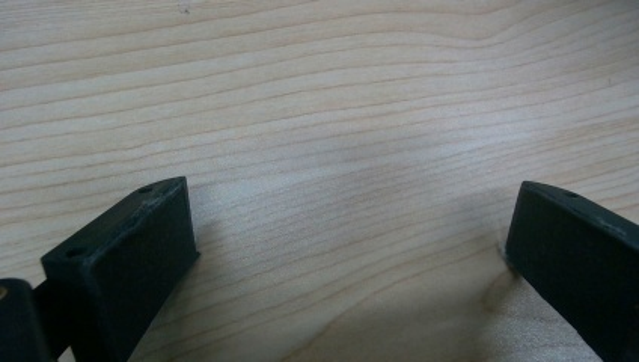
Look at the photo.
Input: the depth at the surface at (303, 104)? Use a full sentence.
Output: From the lens, the surface at (303, 104) is about 5.6 in away.
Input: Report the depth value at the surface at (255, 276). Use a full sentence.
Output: The picture puts the surface at (255, 276) at a depth of 4.6 in.
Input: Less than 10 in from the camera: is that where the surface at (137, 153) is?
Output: Yes.
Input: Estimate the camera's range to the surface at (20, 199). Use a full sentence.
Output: The camera sees the surface at (20, 199) at a depth of 4.8 in.
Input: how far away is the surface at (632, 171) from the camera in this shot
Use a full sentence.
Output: From the lens, the surface at (632, 171) is about 5.4 in away.
